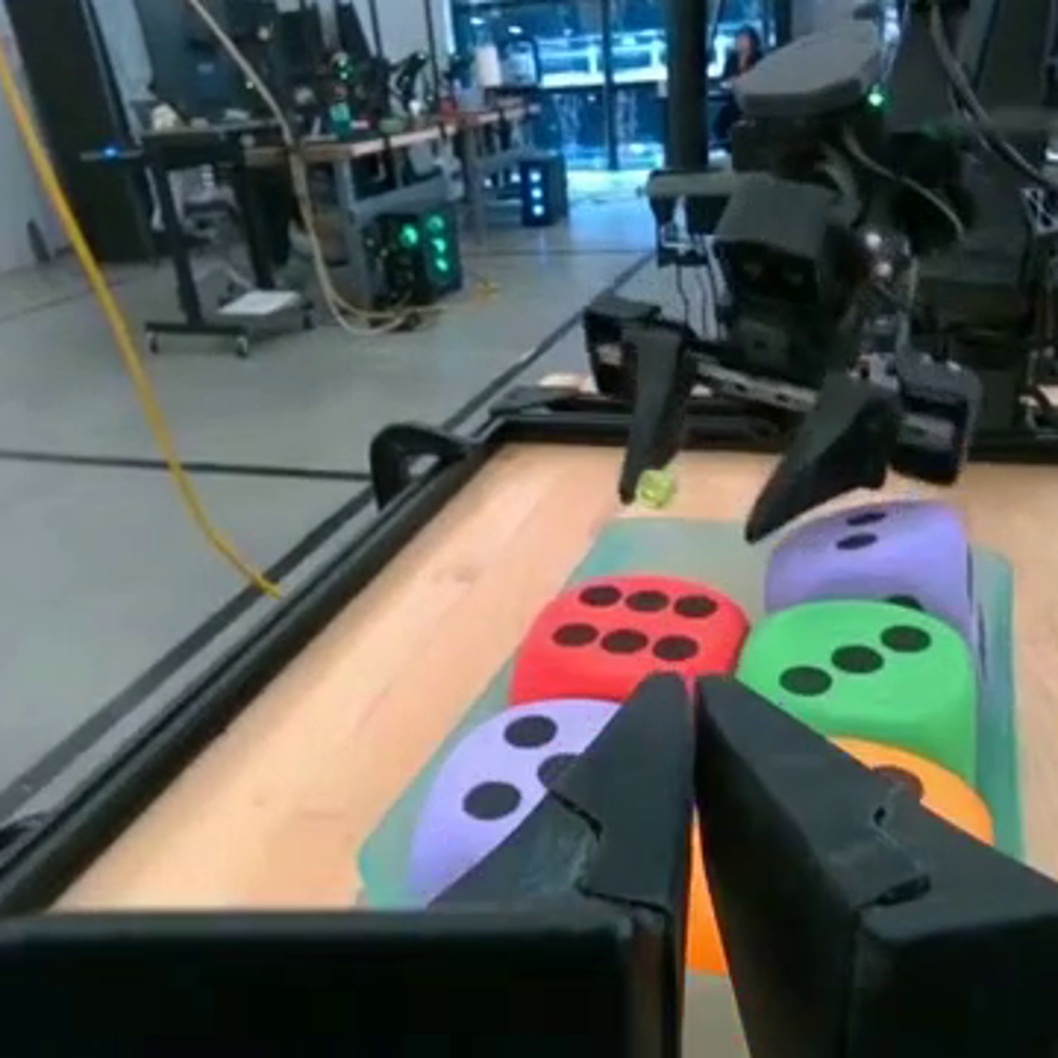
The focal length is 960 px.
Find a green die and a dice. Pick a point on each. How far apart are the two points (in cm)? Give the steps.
Green die: at (862, 665), depth ≈ 32.1 cm
Dice: at (633, 627), depth ≈ 35.9 cm
Offset across the image ≈ 7.7 cm
Depth offset = 35.9 − 32.1 = 3.8 cm
Straight-line distance = √(offset across the image² + depth offset²) = √(7.7² + 3.8²) = 8.6 cm
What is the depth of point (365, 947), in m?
0.035
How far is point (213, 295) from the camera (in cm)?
456.9
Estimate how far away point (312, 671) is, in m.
0.495
